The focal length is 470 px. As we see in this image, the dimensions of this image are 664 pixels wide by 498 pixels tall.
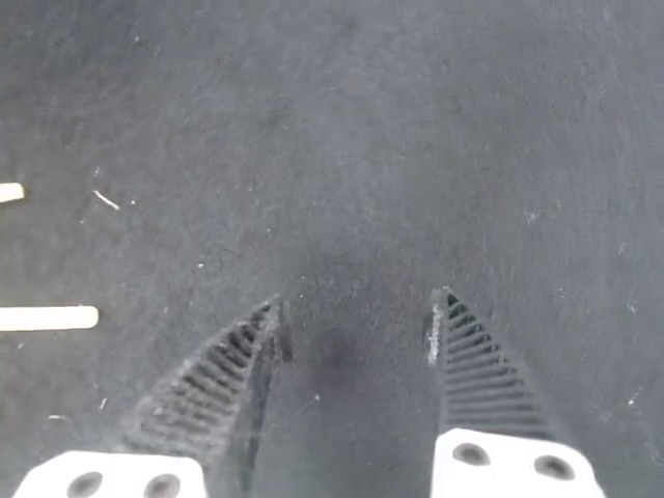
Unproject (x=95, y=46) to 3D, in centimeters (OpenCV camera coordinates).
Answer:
(-6.9, -5.9, 14.1)

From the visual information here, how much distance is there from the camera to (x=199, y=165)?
5.63 inches

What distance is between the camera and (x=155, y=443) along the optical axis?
0.074m

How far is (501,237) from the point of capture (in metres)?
0.155

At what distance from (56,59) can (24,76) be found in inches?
0.41

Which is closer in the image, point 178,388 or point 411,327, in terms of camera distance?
point 178,388

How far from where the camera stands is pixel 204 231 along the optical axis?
0.142 meters

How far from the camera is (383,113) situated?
15.2 cm

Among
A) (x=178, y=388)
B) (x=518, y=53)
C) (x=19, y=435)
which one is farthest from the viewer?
(x=518, y=53)

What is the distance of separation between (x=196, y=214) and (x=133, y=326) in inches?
1.46

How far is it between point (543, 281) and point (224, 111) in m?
0.116

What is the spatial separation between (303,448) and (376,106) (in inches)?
4.28

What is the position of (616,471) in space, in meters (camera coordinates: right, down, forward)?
(0.096, 0.076, 0.156)

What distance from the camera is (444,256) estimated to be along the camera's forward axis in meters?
0.152

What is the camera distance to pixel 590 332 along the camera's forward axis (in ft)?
0.517

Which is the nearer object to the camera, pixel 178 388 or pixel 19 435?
pixel 178 388

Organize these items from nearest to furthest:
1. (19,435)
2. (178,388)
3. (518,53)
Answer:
(178,388), (19,435), (518,53)

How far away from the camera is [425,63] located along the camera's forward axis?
0.511ft

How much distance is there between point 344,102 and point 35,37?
94mm

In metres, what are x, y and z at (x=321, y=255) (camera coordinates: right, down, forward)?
(-0.002, 0.004, 0.146)

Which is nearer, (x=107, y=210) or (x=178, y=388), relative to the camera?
(x=178, y=388)

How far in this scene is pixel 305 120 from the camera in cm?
14.9

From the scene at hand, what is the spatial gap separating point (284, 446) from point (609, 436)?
10.7 cm
